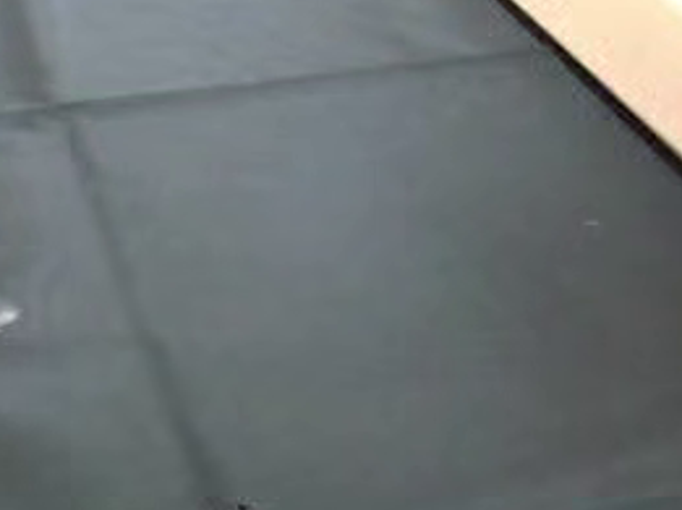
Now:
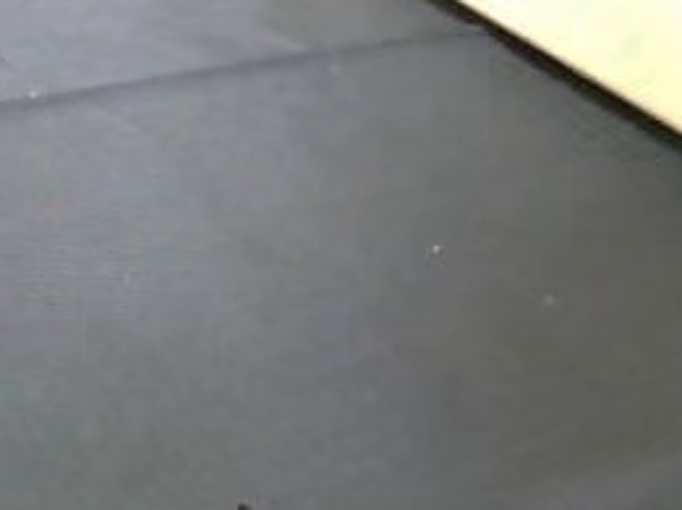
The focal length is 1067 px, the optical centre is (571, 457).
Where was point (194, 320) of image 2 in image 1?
[382, 270]
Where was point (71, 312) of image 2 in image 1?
[282, 258]
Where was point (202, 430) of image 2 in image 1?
[390, 355]
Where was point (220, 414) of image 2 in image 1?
[404, 344]
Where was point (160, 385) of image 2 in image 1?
[355, 319]
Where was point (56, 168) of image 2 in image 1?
[266, 143]
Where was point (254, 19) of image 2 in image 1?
[430, 26]
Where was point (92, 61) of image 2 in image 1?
[293, 56]
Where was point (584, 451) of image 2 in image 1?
out of view
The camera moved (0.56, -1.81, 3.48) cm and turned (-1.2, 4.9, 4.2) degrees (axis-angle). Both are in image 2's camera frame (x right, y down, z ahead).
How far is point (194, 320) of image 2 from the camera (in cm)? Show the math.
Same point in image 1: (382, 270)
Lens distortion: small
With the camera's turn undone = (382, 270) rotated by (1.2, -4.9, -4.2) degrees = (271, 261)
Disparity in x = 271 - 194 = 77 px
Pixels from centre = 271 - 571 = -300 px
Depth = (focal length * move right - pixels from centre * move ahead) / disparity = (1067 * 0.56 - (-300) * 3.48) / 77 = (597.52 - (-1044)) / 77 = 1641.52 / 77 = 21.3 cm
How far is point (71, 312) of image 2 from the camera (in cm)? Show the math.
Same point in image 1: (282, 258)
Lens distortion: small
With the camera's turn undone = (282, 258) rotated by (1.2, -4.9, -4.2) degrees = (165, 255)
Disparity in x = 165 - 71 = 94 px
Pixels from centre = 165 - 571 = -406 px
Depth = (focal length * move right - pixels from centre * move ahead) / disparity = (1067 * 0.56 - (-406) * 3.48) / 94 = (597.52 - (-1412.88)) / 94 = 2010.4 / 94 = 21.4 cm
